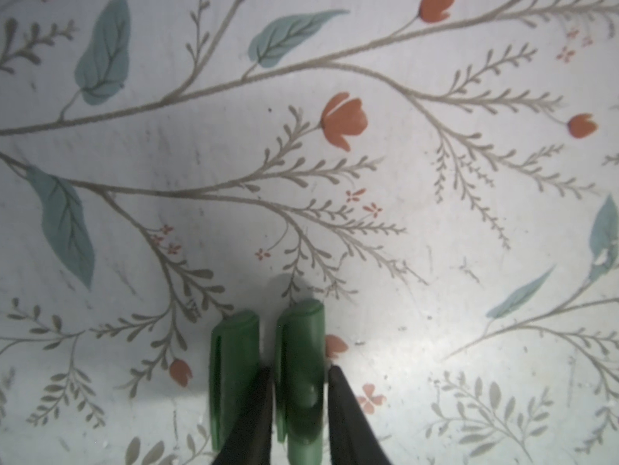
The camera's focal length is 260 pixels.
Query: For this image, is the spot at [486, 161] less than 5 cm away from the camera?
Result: no
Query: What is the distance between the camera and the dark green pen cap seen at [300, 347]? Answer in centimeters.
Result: approx. 8.7 cm
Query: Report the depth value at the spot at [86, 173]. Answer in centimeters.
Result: approx. 8.1 cm
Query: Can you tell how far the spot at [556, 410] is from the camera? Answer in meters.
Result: approx. 0.108 m
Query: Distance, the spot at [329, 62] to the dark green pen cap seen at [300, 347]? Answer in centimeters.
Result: approx. 8.5 cm
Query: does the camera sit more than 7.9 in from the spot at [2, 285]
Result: no
